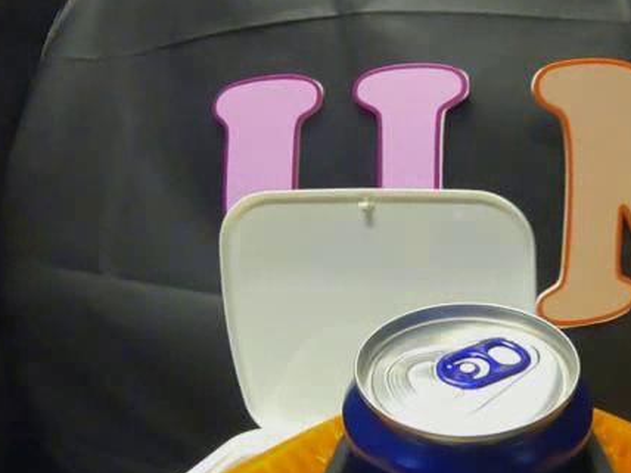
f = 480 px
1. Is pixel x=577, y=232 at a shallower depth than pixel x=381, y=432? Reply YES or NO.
NO
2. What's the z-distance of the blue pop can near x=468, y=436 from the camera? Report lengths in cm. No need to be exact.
9 centimetres
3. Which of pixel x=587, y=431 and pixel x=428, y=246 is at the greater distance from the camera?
Pixel x=428, y=246
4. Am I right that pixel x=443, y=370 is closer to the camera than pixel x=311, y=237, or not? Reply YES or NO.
YES
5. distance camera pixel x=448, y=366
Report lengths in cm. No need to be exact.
11 centimetres
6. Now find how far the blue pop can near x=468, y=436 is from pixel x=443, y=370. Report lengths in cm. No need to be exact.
2 centimetres
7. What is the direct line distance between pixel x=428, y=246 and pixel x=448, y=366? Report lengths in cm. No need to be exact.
15 centimetres
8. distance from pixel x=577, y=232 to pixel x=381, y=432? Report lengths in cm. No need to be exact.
37 centimetres
